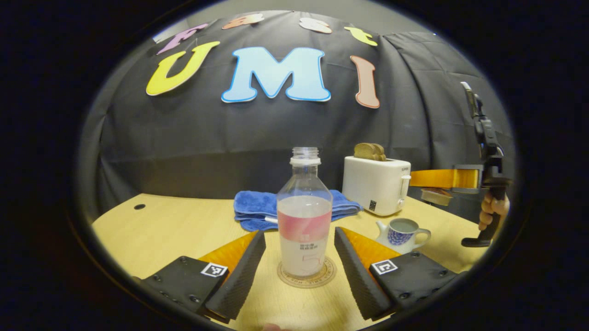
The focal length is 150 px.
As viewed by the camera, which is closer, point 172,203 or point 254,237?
point 254,237

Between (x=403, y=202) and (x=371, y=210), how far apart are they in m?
0.11

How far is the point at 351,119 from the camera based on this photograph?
19.68 inches

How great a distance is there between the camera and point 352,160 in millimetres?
457

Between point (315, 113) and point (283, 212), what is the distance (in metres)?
0.44

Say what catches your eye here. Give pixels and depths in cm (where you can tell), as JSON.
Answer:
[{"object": "toaster", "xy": [376, 184], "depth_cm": 36.7}, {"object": "lid", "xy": [437, 196]}, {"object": "water bottle", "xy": [304, 216]}]

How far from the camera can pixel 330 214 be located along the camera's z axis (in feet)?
0.49

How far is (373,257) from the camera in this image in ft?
0.25

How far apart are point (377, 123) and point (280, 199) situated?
58.5 centimetres

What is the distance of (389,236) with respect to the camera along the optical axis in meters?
0.19

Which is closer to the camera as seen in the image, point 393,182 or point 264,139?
point 393,182

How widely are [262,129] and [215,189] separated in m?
0.29

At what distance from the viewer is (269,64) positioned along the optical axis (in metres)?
0.41

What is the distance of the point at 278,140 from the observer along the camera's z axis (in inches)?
18.37

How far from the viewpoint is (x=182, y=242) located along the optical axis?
0.707 ft

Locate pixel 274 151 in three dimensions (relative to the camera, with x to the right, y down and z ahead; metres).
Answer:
(-0.066, -0.069, 0.470)

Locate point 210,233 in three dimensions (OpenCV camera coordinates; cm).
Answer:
(-20.2, 17.2, 27.8)

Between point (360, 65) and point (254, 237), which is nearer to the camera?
point (254, 237)
